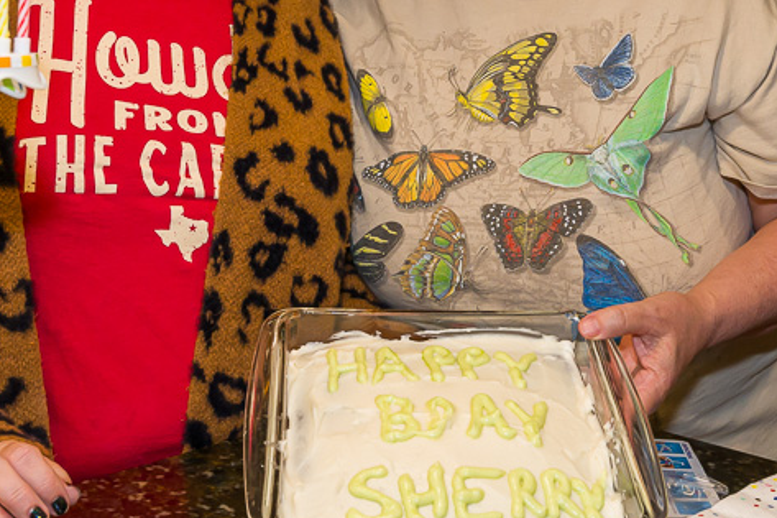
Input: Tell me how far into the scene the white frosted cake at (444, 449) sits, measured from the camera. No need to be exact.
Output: Its depth is about 86 cm.
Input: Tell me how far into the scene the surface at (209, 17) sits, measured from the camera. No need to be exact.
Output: Its depth is about 123 cm.
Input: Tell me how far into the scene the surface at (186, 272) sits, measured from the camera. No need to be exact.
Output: Its depth is about 115 cm.
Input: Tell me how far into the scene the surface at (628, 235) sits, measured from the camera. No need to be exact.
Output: Its depth is about 123 cm.
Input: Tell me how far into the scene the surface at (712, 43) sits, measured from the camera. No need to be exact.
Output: Its depth is about 124 cm.
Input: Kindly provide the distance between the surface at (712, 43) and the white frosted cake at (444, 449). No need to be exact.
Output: About 52 cm apart.
